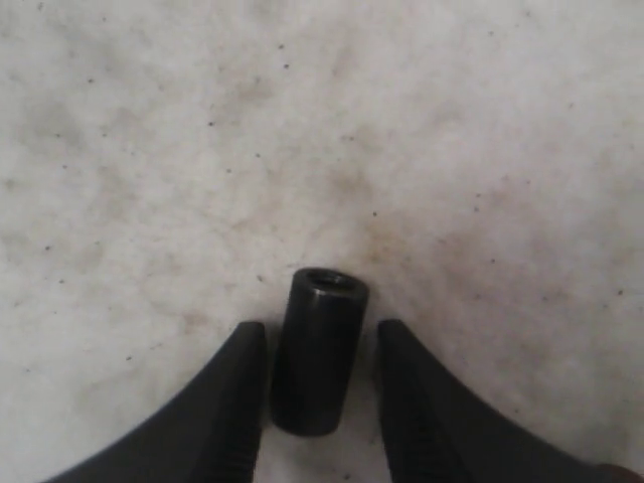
The actual length of the short black sleeve at (x=317, y=346) is close to 3.7 cm.
The short black sleeve at (x=317, y=346) is approximately 1.7 cm in width.
The distance from the camera to the short black sleeve at (x=317, y=346) comes out to 10.7 cm.
